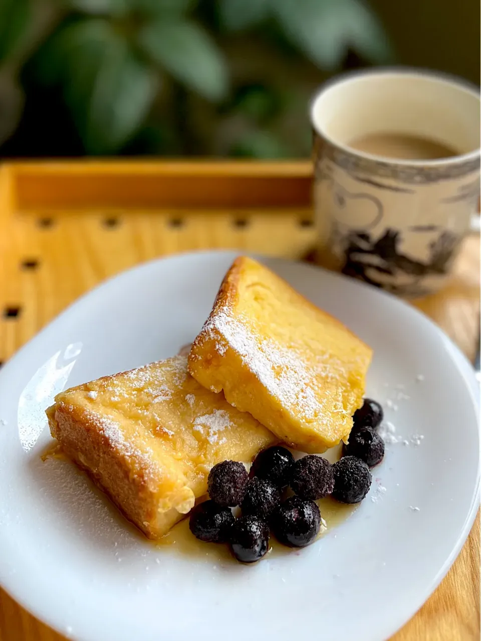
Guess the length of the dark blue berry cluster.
~6.8 centimetres
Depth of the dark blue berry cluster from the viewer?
~34.7 centimetres
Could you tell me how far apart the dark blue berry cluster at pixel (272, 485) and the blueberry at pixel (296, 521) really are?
~1.8 centimetres
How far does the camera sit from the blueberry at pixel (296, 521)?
~33.4 centimetres
